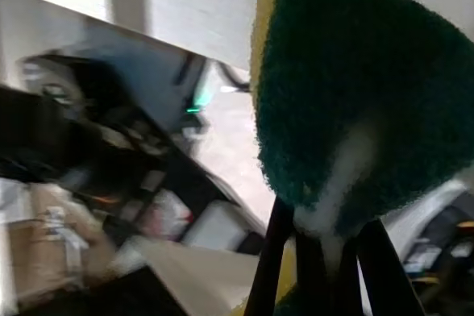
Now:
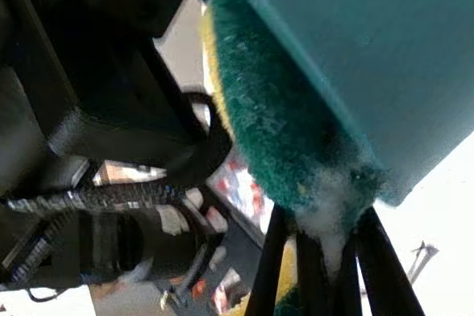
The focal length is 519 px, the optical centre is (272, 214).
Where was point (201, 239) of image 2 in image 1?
[142, 161]
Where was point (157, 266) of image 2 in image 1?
[99, 174]
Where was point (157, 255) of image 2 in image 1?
[101, 162]
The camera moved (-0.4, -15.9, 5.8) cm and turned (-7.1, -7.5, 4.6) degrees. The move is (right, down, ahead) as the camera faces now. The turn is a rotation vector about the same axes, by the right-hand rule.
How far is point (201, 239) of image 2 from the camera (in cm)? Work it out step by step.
Same point in image 1: (142, 161)
Lens distortion: small
Corrected for the turn = (142, 161) rotated by (7.1, 7.5, -4.6) degrees = (204, 105)
Disparity in y = 105 - 239 = -134 px
Pixels from centre = 105 - 214 = -109 px
Depth = (focal length * move down - pixels from centre * move ahead) / disparity = (519 * (-15.9) - (-109) * 5.8) / (-134) = (-8252.1 - (-632.2)) / (-134) = -7619.9 / (-134) = 56.9 cm
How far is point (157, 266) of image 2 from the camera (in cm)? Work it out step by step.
Same point in image 1: (99, 174)
Lens distortion: small
Corrected for the turn = (99, 174) rotated by (7.1, 7.5, -4.6) degrees = (165, 122)
Disparity in y = 122 - 266 = -144 px
Pixels from centre = 122 - 214 = -92 px
Depth = (focal length * move down - pixels from centre * move ahead) / disparity = (519 * (-15.9) - (-92) * 5.8) / (-144) = (-8252.1 - (-533.6)) / (-144) = -7718.5 / (-144) = 53.6 cm
